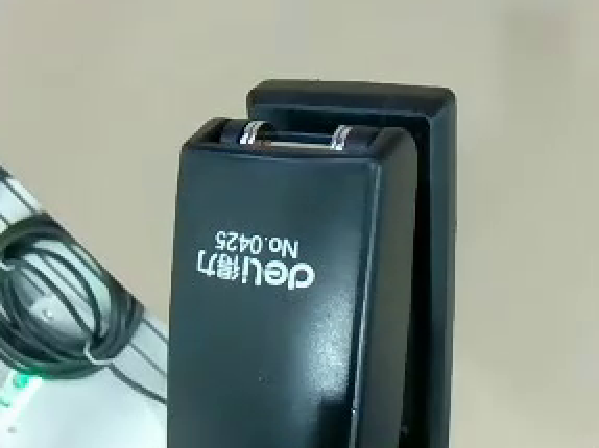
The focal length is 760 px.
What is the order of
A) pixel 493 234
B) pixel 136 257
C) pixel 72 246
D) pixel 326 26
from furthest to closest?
pixel 72 246, pixel 136 257, pixel 493 234, pixel 326 26

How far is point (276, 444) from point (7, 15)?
381 mm

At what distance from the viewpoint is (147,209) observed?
0.438 metres

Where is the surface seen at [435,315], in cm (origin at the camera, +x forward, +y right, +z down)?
(12.4, 2.2, 1.5)

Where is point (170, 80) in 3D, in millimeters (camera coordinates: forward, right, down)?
(399, -70, -77)

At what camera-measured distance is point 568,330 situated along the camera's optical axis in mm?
417

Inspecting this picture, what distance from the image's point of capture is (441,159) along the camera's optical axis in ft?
0.364

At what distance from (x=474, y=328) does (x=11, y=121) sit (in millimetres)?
301

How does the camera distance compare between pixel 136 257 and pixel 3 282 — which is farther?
pixel 3 282

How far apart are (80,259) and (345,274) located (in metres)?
0.558

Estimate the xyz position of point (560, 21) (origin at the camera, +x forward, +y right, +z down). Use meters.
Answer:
(0.344, 0.127, -0.098)

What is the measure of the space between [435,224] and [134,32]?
12.39 inches

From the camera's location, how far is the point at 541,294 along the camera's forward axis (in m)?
0.410

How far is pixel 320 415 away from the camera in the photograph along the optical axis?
0.289ft

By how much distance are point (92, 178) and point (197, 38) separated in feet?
0.362

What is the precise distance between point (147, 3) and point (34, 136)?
0.113 m

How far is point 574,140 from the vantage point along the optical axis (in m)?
0.369

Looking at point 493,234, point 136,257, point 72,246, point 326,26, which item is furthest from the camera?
point 72,246

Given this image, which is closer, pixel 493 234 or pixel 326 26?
pixel 326 26

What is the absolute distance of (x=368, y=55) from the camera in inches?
14.64

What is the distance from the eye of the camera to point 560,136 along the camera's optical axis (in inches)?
14.54

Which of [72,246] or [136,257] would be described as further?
[72,246]

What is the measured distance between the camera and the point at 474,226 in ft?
1.314
